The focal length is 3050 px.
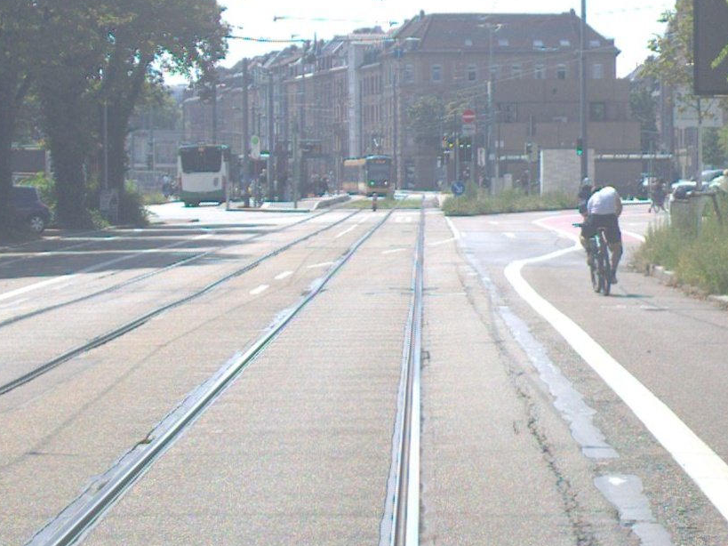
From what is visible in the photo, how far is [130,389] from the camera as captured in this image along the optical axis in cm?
2205

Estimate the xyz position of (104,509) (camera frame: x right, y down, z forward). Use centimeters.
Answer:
(-120, 109, 1415)

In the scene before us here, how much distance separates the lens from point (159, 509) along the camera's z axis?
13987mm

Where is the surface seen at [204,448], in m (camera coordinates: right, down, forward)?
(-0.91, 0.99, 17.39)

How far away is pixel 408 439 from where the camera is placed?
17.7m

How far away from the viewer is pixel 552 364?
80.0 feet

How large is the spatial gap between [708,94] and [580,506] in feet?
135

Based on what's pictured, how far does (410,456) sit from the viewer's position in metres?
16.7

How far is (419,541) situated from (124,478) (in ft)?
10.3

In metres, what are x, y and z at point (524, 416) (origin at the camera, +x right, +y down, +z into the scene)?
(1.01, 0.89, 19.18)

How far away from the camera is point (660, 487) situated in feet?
48.7

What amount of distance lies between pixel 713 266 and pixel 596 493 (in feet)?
102

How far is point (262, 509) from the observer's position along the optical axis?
13.9 metres

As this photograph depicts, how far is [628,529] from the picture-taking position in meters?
13.1

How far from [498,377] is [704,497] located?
8.46 meters

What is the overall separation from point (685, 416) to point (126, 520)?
619 cm

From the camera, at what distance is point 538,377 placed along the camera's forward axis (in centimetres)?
2282
